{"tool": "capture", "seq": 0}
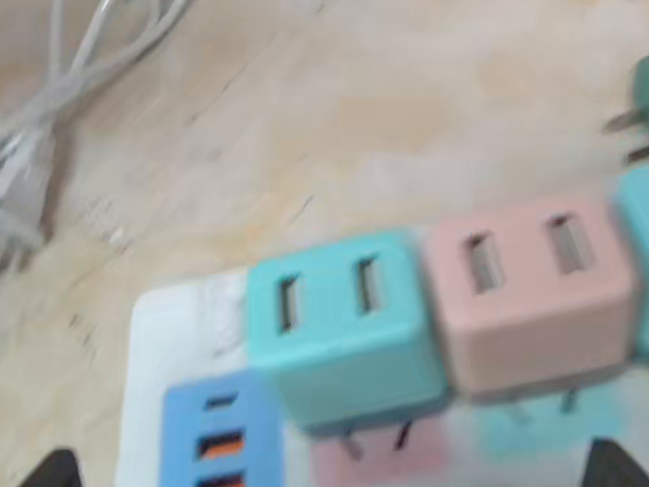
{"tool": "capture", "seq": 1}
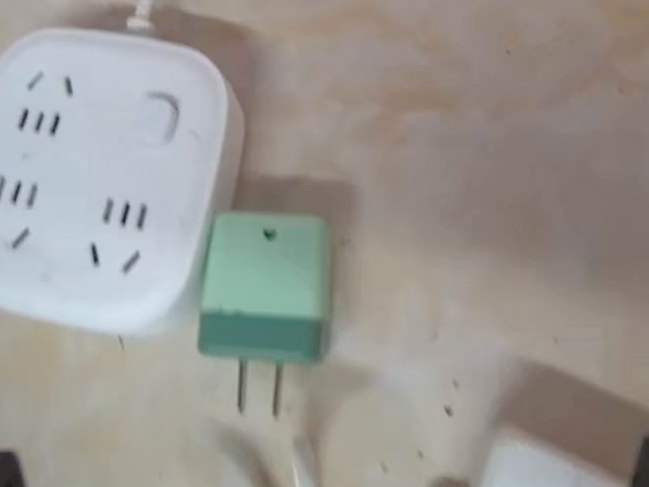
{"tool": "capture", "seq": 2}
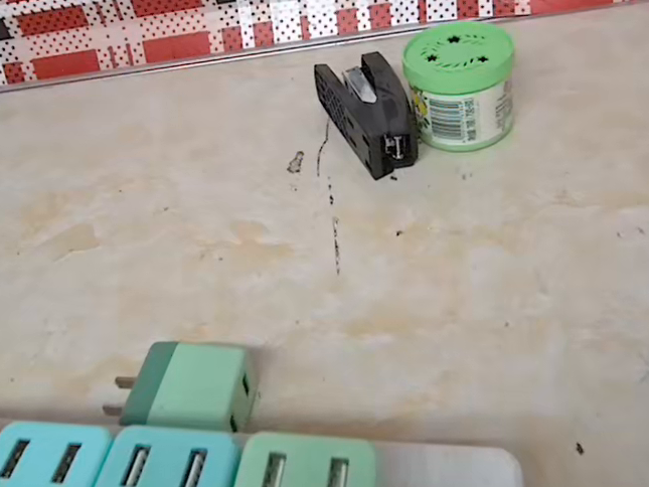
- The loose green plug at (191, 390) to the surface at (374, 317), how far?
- around 9.3 cm
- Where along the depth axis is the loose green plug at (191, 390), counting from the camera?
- around 29.4 cm
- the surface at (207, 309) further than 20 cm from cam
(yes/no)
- yes
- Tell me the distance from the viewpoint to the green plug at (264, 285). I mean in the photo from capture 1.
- around 22.9 cm
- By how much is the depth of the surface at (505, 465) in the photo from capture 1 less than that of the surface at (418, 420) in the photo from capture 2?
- 8.6 cm
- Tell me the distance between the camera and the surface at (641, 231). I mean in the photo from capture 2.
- around 34.3 cm
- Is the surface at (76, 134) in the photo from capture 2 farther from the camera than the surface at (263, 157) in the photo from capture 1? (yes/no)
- yes
